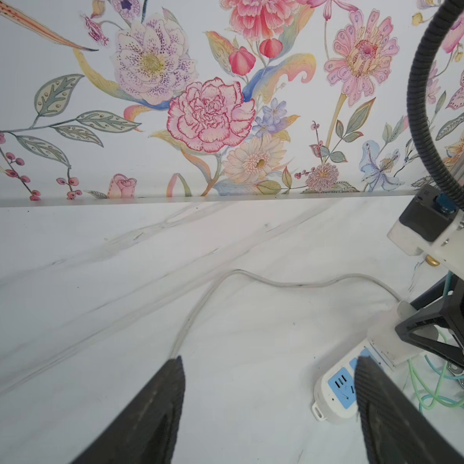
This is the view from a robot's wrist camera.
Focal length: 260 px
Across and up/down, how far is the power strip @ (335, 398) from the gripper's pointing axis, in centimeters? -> 8 cm to the right and 22 cm down
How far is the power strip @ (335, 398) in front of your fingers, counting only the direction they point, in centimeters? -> about 13 cm
